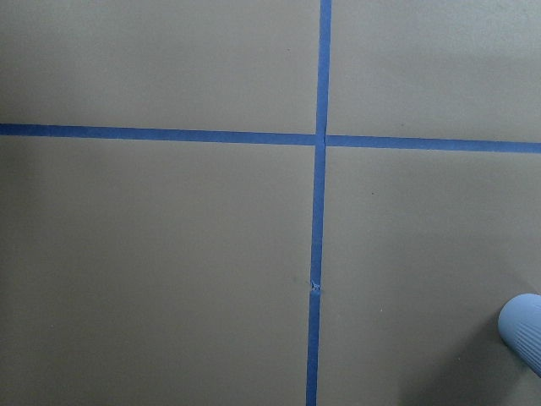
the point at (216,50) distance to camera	348 mm
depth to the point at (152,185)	352 mm
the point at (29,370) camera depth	356 mm
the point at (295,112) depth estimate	353 mm
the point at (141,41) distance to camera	345 mm
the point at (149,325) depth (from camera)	357 mm
